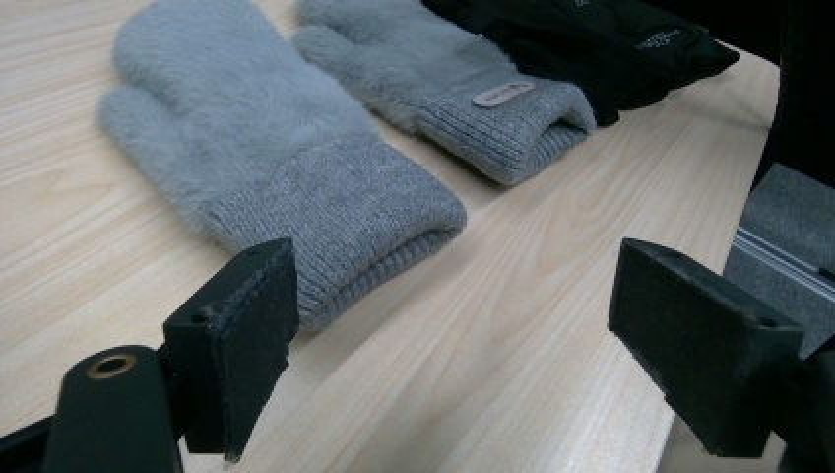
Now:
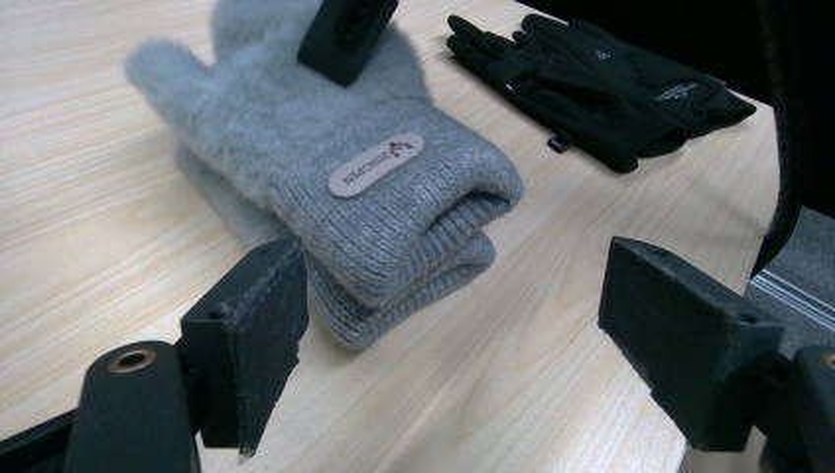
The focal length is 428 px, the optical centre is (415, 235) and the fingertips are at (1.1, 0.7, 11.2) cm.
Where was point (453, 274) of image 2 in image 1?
[421, 241]
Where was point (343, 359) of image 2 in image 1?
[299, 341]
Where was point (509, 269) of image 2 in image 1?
[482, 233]
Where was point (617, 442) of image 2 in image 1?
[602, 416]
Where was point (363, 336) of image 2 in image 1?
[316, 315]
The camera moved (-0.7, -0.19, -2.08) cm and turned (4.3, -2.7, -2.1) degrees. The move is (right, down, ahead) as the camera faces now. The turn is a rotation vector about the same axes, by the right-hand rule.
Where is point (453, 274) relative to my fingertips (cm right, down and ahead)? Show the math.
Same point in image 1: (421, 241)
Lens distortion: small
Without the rotation = (421, 241) rotated by (-4.3, 2.7, 2.1) degrees = (440, 274)
Shift in x = 440 - 453 = -13 px
Pixels from centre = 440 - 415 = 25 px
Depth = (focal length * move right - pixels from centre * move ahead) / shift = (428 * (-0.7) - 25 * (-2.08)) / (-13) = (-299.6 - (-52)) / (-13) = -247.6 / (-13) = 19.0 cm
Right of the camera = (x - centre x) * depth / focal length = (453 - 415) * 19.0 / 428 = 1.7 cm
Down from the camera = (y - centre y) * depth / focal length = (274 - 235) * 19.0 / 428 = 1.7 cm
Offset = (right, down, depth) - fingertips = (1.7, 1.7, 19.0) - (1.1, 0.7, 11.2) = (0.6, 1.0, 7.8) cm
Between the fingers? no
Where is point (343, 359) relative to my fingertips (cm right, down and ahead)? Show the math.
Same point in image 1: (299, 341)
Lens distortion: small
Without the rotation = (299, 341) rotated by (-4.3, 2.7, 2.1) degrees = (314, 370)
Shift in x = 314 - 343 = -29 px
Pixels from centre = 314 - 415 = -101 px
Depth = (focal length * move right - pixels from centre * move ahead) / shift = (428 * (-0.7) - (-101) * (-2.08)) / (-29) = (-299.6 - 210.08) / (-29) = -509.68 / (-29) = 17.6 cm
Right of the camera = (x - centre x) * depth / focal length = (343 - 415) * 17.6 / 428 = -3.0 cm
Down from the camera = (y - centre y) * depth / focal length = (359 - 235) * 17.6 / 428 = 5.1 cm
Offset = (right, down, depth) - fingertips = (-3.0, 5.1, 17.6) - (1.1, 0.7, 11.2) = (-4.1, 4.4, 6.4) cm
Between the fingers? no
